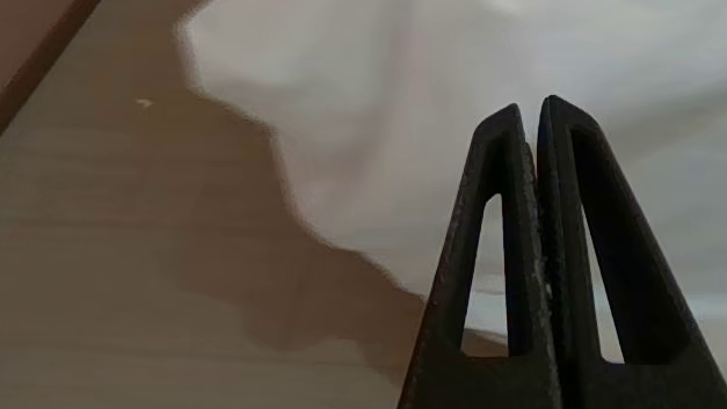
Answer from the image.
- Report the depth value at the point at (x=420, y=82). (in cm) Just the number.
= 33.5
- How far away does the point at (x=150, y=234) sit from the point where this was shot? (in cm) Just the number.
= 110.4
- Give the depth of the point at (x=97, y=238) relative to the camera. (in cm) Just the number.
= 111.4
- What is the depth value of the point at (x=2, y=360)? (in cm) Just the number.
= 100.6
- Which one is more in the foreground, the point at (x=111, y=170) or the point at (x=49, y=408)?
= point at (x=49, y=408)
- Tell me how far it is between the point at (x=49, y=408) and the point at (x=97, y=238). (in cm) Just the number.
= 25.1
- What's the camera's distance to the point at (x=224, y=260)? (in cm) Just the number.
= 105.8
- Please estimate how far the point at (x=420, y=82) lies from the point at (x=111, y=170). (in cm) Just the number.
= 94.8
